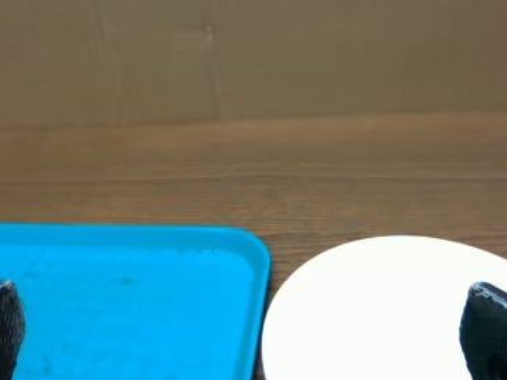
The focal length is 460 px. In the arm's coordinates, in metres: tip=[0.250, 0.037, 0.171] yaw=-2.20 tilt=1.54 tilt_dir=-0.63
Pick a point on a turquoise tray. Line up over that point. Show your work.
Turquoise tray: pixel (145, 294)
Going straight down, the gripper lands: below the picture
Error right in the picture: about -0.096 m
Error up in the picture: about 0.195 m
Picture right, in the arm's axes = (cos(yaw), sin(yaw)) = (cos(-2.20), sin(-2.20)) = (-0.589, -0.808)
Picture up, in the arm's axes = (-sin(yaw), cos(yaw)) = (0.808, -0.589)
Move = error right * picture right + error up * picture up = -0.096 * (-0.589, -0.808) + 0.195 * (0.808, -0.589) = (0.214, -0.037) m
Goal = tip + move = (0.250, 0.037) + (0.214, -0.037) = (0.464, 0.000) m
Distance to move = sqrt(0.214^2 + (-0.037)^2) = 0.217 m
Lined up before moving (within 0.02 m)? 0.217 >= 0.02, so no
